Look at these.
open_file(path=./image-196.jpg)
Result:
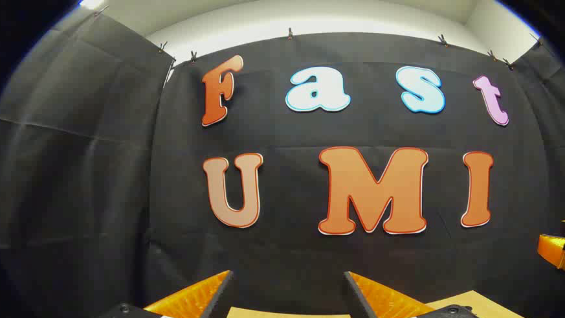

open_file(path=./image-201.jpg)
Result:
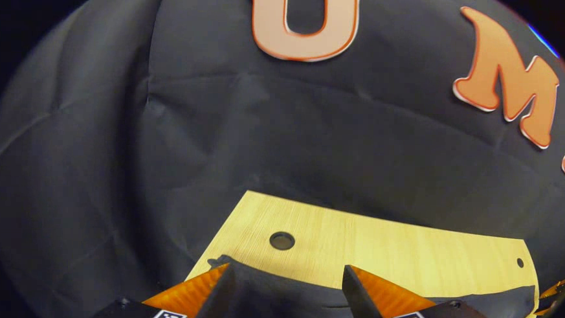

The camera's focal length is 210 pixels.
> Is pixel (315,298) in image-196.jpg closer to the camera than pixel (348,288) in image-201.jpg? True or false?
false
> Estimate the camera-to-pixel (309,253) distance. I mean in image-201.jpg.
approx. 35.7 cm
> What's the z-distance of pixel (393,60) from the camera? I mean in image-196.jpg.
approx. 61.5 cm
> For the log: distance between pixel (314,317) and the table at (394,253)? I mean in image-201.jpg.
approx. 23.4 cm
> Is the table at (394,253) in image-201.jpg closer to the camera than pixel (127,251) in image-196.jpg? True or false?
true
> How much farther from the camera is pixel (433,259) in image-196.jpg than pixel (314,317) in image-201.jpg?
20.3 cm
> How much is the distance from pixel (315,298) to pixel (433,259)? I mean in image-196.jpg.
approx. 42.3 cm
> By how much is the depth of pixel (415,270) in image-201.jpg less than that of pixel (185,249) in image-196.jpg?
44.2 cm
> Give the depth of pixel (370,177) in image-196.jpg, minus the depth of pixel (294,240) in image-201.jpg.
18.3 cm
